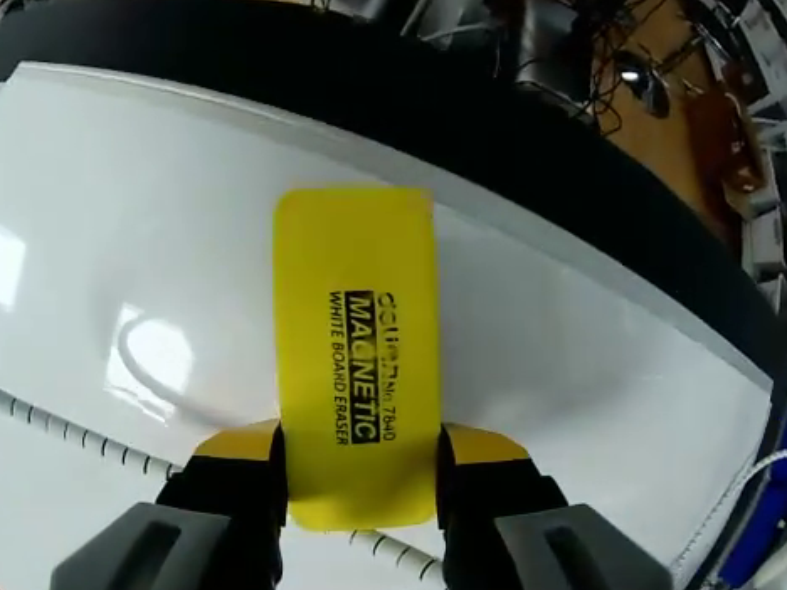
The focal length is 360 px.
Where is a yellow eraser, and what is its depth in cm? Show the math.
Position in the image: (355, 247)
Endpoints: (278, 361), (438, 354)
Span in pixels = √((438 − 278)² + (361 − 354)²) = 160 px
Real span ≈ 4.3 cm
Distance from the camera = focal length × real span / span in pixels = 360 × 4.3 / 160 = 9.7 cm
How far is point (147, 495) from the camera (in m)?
0.138
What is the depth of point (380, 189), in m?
0.097
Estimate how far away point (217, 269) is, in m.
0.152
